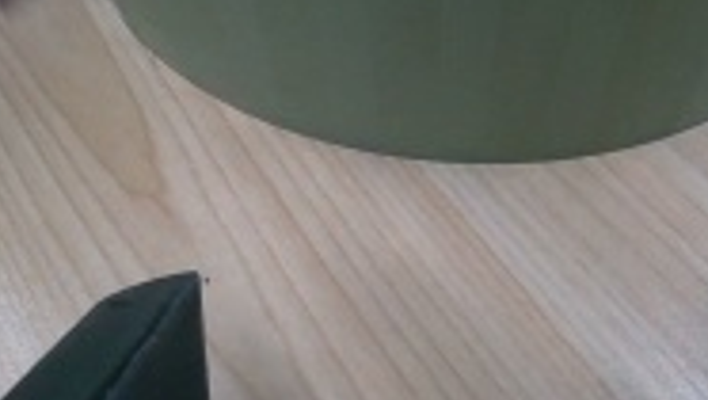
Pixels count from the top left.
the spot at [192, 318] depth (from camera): 8.6 cm
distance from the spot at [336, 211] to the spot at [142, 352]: 6.2 cm
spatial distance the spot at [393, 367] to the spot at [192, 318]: 4.0 cm
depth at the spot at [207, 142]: 14.3 cm
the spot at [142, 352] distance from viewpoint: 7.4 cm
